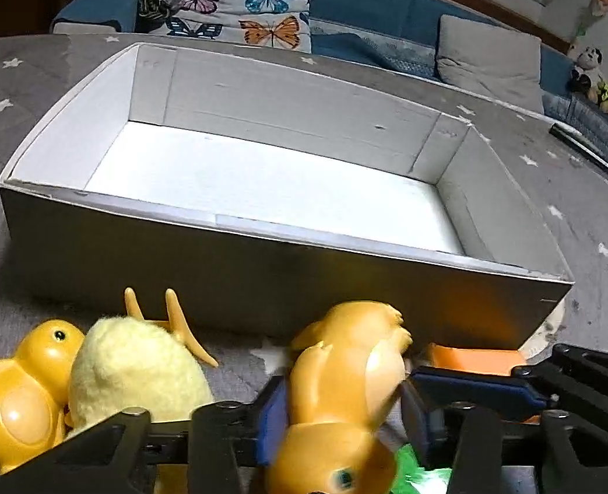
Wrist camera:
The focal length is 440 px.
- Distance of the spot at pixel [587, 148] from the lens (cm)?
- 62.8 cm
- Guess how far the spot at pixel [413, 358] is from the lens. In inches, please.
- 8.6 in
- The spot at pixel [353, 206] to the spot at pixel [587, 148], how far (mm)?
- 576 mm
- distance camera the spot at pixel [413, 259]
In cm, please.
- 17.2 cm
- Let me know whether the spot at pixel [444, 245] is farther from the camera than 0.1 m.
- yes
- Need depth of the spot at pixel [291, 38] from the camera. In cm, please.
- 143.1 cm
